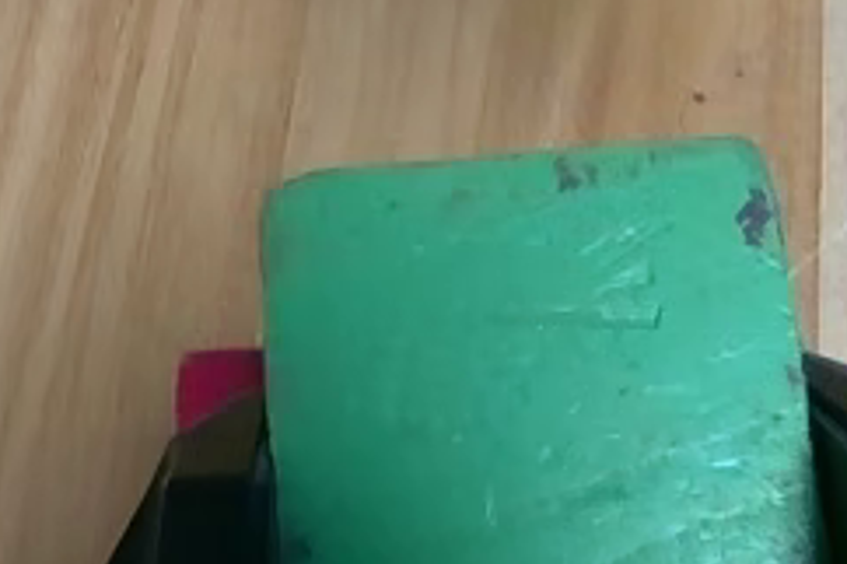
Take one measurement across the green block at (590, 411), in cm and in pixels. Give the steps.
True size: about 4.3 cm
Endpoints: (270, 436), (804, 395)
Apparent size = sqrt((804 - 270)^2 + (436 - 395)^2) = 536 px
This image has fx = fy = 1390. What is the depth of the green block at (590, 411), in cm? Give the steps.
Depth = focal length * true size / apparent size = 1390 * 4.3 / 536 = 11.2 cm
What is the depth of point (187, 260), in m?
0.204
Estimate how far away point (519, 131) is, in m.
0.209
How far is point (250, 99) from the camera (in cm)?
21.2
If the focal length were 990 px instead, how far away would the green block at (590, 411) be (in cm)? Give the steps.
Depth = focal length * true size / apparent size = 990 * 4.3 / 536 = 7.9 cm
